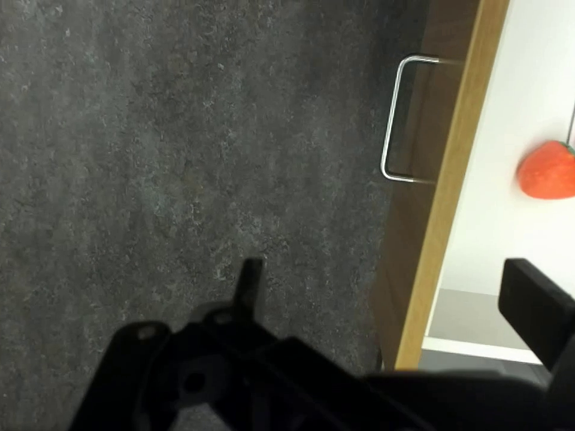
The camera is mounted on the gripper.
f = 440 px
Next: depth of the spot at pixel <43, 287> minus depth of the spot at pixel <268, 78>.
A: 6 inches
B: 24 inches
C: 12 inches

C

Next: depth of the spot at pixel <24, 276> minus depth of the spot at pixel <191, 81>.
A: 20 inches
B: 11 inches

B

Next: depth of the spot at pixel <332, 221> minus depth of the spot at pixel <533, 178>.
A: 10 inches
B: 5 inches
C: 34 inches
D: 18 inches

C

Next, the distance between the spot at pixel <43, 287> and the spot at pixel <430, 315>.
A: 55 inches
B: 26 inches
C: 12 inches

A

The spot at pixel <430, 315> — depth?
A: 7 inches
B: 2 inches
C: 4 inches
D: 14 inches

D

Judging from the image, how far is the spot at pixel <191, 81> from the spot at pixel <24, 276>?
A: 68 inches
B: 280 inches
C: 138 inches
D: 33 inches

D

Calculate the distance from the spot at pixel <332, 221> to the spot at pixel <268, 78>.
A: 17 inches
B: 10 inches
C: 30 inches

A

